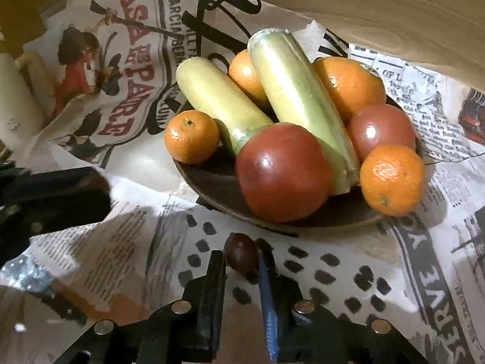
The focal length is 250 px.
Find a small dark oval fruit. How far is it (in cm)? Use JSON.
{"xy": [241, 257], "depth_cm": 12.4}
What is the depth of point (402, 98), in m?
0.229
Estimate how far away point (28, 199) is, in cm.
8.0
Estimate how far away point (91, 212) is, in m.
0.101
